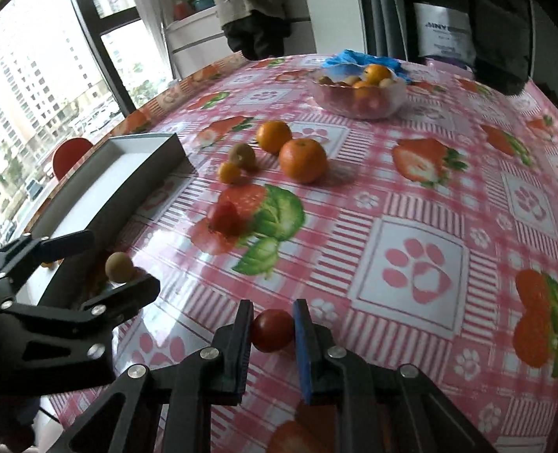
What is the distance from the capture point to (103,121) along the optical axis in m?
2.331

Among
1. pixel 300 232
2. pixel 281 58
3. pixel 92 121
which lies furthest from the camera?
pixel 92 121

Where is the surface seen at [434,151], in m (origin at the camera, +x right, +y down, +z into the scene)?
(0.156, -0.079, 0.198)

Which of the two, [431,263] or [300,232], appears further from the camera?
[300,232]

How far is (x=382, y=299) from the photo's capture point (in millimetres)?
124

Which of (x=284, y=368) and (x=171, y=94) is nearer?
(x=284, y=368)

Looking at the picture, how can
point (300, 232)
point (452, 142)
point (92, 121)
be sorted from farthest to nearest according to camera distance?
point (92, 121), point (452, 142), point (300, 232)

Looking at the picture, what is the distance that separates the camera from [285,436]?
86 millimetres

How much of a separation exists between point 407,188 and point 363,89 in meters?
0.122

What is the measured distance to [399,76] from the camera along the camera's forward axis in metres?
0.333

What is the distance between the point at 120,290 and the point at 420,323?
16.5cm

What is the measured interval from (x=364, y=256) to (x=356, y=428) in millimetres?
113

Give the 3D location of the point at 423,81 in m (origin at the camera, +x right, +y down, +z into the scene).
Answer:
(0.269, -0.276, 0.329)

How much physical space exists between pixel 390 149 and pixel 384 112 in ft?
0.206

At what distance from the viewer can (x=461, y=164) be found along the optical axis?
0.593ft

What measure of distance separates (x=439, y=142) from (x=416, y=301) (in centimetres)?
18.5

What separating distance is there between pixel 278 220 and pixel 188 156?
167 millimetres

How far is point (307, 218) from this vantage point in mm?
172

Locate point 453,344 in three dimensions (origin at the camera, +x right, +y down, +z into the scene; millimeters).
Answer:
(98, 63, 96)

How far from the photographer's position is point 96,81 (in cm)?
216.1

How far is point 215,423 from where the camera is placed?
0.309 ft

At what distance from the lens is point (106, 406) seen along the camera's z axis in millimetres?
39
